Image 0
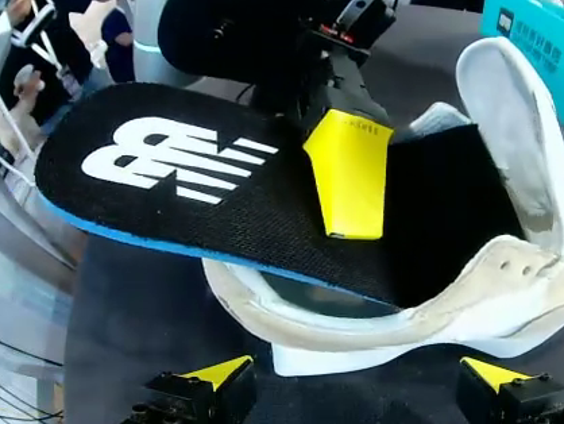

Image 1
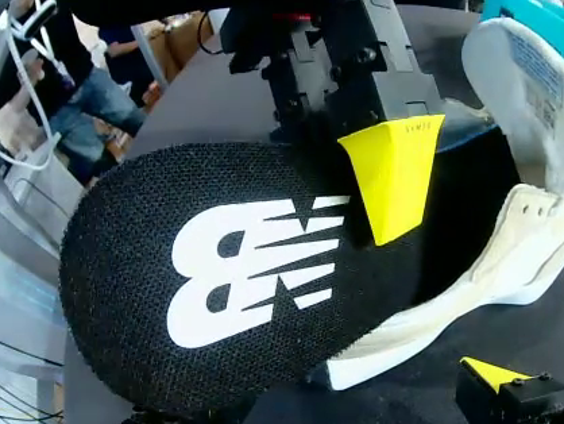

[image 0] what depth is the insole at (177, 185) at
2.9 inches
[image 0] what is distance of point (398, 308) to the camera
3.6 inches
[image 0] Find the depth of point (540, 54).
9.8 inches
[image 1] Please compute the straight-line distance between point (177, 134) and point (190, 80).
7.5 inches
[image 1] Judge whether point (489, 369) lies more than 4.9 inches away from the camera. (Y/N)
N
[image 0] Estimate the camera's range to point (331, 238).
3.4 inches
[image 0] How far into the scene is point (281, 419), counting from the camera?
6.0 inches
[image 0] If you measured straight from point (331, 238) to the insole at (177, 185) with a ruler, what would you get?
1.9 inches
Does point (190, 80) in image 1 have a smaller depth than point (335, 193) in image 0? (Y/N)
N
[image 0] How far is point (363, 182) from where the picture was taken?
3.4 inches
